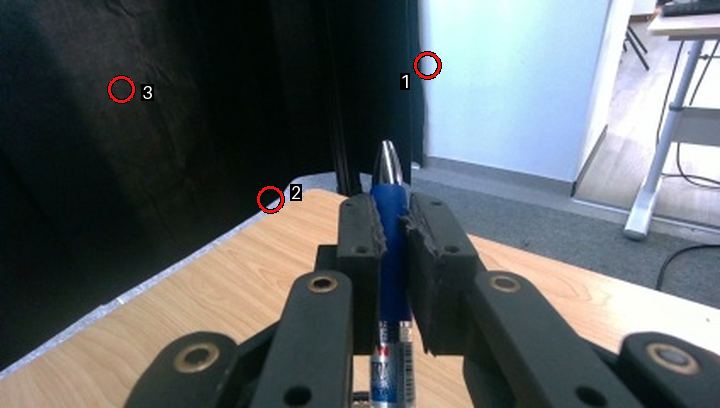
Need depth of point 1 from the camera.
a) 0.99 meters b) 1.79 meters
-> b
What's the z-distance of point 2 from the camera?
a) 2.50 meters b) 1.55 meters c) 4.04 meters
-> b
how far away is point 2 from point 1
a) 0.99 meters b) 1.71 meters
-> a
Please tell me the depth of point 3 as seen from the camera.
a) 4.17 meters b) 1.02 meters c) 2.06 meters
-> b
